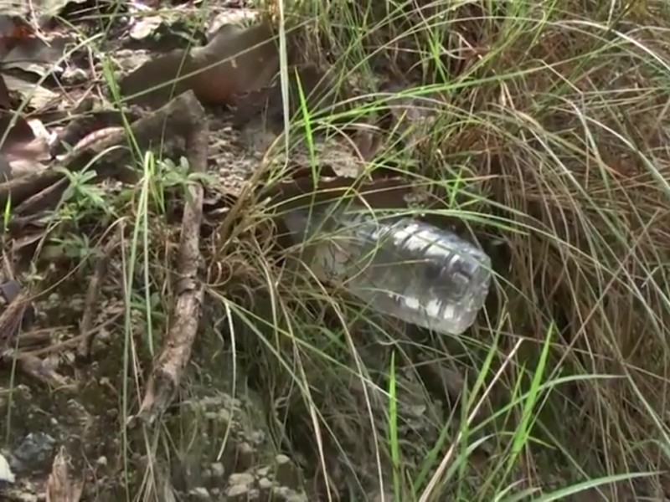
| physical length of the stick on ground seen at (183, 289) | 0.28 m |
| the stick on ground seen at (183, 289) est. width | 0.02 m |
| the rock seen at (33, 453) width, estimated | 0.03 m |
